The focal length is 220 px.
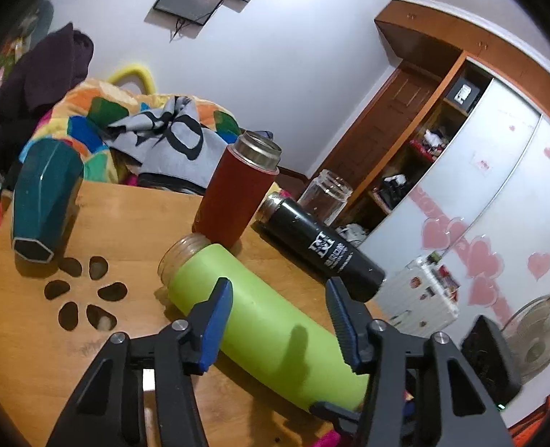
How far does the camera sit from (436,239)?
1148 mm

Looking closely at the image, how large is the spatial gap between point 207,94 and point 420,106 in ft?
6.80

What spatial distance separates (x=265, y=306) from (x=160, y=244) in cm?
13.8

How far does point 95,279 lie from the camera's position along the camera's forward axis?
0.452 feet

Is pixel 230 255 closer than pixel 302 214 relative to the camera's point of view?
Yes

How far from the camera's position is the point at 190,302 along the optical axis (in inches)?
5.58

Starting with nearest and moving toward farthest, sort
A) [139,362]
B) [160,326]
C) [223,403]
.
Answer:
[139,362] → [223,403] → [160,326]

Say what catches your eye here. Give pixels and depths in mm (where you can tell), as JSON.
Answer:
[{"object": "round wooden table", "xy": [136, 217], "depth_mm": 217}, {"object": "red flask", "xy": [237, 195], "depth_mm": 217}, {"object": "black flask", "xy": [323, 246], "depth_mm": 297}, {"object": "teal hexagonal vase", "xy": [42, 206]}, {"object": "clear glass jar", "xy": [325, 195]}, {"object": "lime green cup", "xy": [266, 329], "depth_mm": 132}]

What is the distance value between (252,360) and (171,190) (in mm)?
340

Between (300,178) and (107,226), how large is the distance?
2686 mm

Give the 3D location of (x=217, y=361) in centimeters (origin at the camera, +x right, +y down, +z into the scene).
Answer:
(-4.7, 10.9, 14.8)

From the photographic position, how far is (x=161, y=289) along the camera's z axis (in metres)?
0.17

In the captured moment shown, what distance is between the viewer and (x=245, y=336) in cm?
13.1

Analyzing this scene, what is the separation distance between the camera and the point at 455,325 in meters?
0.93

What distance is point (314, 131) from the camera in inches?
89.12

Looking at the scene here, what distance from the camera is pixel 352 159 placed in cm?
231.4

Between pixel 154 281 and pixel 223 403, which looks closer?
pixel 223 403

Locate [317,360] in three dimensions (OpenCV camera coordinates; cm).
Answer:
(2.7, 8.8, 12.1)
